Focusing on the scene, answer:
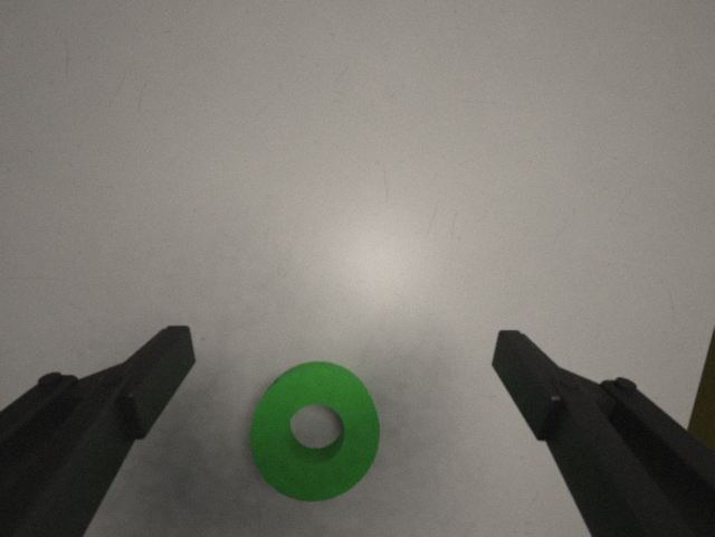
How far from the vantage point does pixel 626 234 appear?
0.234m

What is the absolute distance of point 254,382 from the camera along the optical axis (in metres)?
0.204

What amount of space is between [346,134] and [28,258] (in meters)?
0.204

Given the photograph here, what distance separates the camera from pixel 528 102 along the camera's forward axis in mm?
234

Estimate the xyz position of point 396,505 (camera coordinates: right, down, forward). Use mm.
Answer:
(24, 144, 206)

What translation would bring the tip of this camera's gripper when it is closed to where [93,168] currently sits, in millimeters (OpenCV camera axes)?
(-156, -87, 89)

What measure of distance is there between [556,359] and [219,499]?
0.226 m

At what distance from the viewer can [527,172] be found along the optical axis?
9.07 inches

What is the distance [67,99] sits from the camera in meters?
0.206

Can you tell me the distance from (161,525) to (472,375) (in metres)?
0.203

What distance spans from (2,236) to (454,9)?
0.320 meters

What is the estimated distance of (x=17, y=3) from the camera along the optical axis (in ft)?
0.682

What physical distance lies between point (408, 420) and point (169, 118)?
0.240m

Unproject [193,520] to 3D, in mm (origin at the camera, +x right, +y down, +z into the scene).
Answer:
(-95, 146, 195)

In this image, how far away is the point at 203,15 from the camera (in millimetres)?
218

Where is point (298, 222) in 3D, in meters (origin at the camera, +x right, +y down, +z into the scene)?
(-0.037, -0.029, 0.214)

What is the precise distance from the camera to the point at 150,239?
0.205m

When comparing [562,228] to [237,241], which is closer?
[237,241]

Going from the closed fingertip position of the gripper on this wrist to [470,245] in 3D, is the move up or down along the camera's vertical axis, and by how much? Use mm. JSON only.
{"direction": "up", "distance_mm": 42}

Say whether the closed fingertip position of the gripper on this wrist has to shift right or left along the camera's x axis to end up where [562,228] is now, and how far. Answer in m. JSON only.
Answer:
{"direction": "right", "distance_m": 0.143}

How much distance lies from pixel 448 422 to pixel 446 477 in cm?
3.3

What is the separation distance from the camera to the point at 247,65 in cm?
21.8

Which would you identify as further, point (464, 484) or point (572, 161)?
point (572, 161)

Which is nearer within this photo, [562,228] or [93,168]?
[93,168]

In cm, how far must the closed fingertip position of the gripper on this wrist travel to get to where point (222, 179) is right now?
14.9
